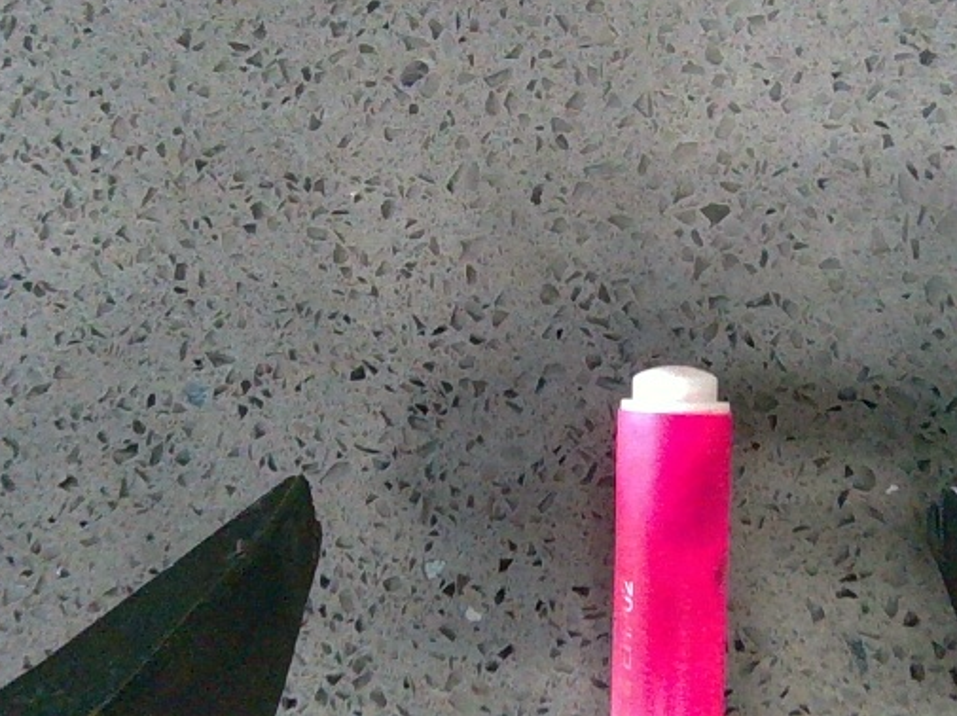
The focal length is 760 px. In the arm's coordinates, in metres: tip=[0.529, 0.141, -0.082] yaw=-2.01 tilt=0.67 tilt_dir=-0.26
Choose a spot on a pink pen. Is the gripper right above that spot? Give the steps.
Pink pen: at (673, 629)
Going straight down, the gripper lands at: (609, 502)
Error right in the image ~ 0.009 m
Error up in the image ~ -0.016 m
Image right, in the arm's axes = (cos(yaw), sin(yaw)) = (cos(-2.01), sin(-2.01)) = (-0.425, -0.905)
Image up, in the arm's axes = (-sin(yaw), cos(yaw)) = (0.905, -0.425)
Move = error right * image right + error up * image up = 0.009 * (-0.425, -0.905) + (-0.016) * (0.905, -0.425) = (-0.018, -0.001) m
New position = tip + move = (0.529, 0.141) + (-0.018, -0.001) = (0.511, 0.140) m
Distance to move = sqrt((-0.018)**2 + (-0.001)**2) = 0.018 m
Lined up (within 0.02 m)? 0.018 < 0.02, so yes
